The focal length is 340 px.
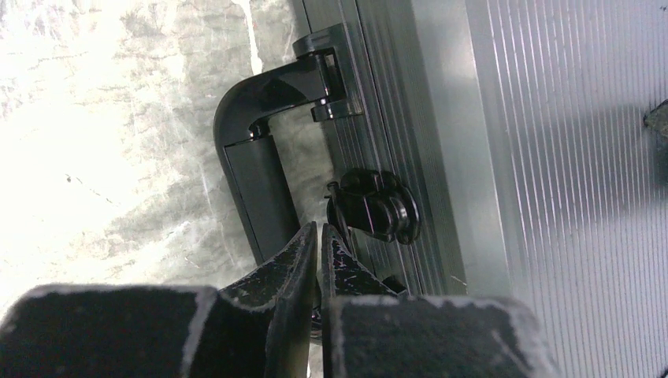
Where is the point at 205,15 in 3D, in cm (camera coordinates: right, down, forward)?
(-5.9, -8.2, 15.8)

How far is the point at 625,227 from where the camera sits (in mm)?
159

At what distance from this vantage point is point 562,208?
13.3 cm

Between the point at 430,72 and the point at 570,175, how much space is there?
77mm

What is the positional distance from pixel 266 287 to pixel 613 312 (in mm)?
174

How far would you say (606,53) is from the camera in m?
0.138

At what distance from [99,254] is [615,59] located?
9.30 inches

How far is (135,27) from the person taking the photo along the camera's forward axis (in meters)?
0.145

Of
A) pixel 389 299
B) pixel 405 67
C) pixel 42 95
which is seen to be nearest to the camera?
pixel 389 299

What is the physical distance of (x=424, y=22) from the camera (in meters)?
0.102

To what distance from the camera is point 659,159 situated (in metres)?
0.168

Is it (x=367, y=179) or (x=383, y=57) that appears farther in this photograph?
(x=367, y=179)

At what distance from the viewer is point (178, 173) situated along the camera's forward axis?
0.159m

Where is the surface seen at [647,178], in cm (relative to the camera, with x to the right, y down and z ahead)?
(15.4, -0.6, 16.4)

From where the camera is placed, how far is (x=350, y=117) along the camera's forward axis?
0.506 ft

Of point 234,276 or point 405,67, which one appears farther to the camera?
point 234,276

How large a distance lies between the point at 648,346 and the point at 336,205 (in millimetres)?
187

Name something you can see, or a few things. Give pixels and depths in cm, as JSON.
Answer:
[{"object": "round black latch", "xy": [379, 209], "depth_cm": 13.9}]
